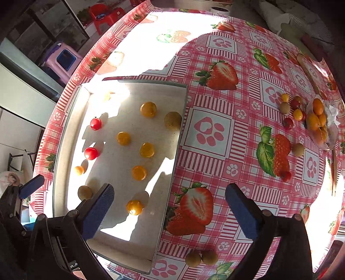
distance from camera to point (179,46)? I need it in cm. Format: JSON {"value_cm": 24.3}
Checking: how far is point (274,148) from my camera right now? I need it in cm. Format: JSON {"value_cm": 17.5}
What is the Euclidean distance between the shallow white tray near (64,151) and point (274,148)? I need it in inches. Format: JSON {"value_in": 14.9}
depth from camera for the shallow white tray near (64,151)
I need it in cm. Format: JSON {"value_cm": 19.4}
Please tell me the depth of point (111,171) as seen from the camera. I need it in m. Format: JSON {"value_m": 0.195}
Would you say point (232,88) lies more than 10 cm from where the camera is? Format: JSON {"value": true}
